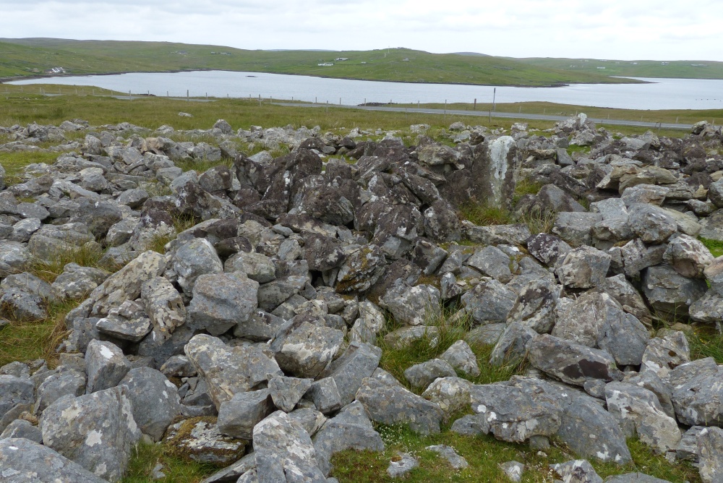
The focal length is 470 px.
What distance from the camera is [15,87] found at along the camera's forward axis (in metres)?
72.2

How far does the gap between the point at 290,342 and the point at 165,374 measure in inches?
65.2

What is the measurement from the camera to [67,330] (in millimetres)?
6652

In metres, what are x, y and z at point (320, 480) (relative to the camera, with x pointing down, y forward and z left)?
(1.98, 3.86, 0.34)

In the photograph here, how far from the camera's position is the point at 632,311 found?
23.9 ft

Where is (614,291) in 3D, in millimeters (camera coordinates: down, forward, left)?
(798, 7512, -4071)

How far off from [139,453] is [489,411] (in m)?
3.52

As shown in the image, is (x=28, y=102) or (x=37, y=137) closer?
(x=37, y=137)

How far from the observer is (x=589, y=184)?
13039mm

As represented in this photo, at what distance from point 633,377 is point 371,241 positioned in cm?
495

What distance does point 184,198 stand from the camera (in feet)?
32.7

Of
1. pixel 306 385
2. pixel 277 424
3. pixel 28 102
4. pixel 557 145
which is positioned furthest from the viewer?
pixel 28 102

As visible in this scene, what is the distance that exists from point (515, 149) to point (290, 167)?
18.5ft

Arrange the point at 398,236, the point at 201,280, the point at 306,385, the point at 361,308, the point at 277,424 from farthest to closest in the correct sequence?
the point at 398,236 > the point at 361,308 > the point at 201,280 > the point at 306,385 > the point at 277,424

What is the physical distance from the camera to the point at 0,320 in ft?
22.8

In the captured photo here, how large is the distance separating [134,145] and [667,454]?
1761 cm

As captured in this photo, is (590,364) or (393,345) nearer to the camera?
(590,364)

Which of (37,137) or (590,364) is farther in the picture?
(37,137)

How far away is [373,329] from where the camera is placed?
7141 mm

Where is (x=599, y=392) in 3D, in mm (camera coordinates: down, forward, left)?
(1728, 5344, -2722)

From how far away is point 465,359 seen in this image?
19.8 feet

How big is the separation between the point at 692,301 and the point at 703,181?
6.60 m

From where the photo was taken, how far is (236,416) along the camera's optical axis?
4.41 m
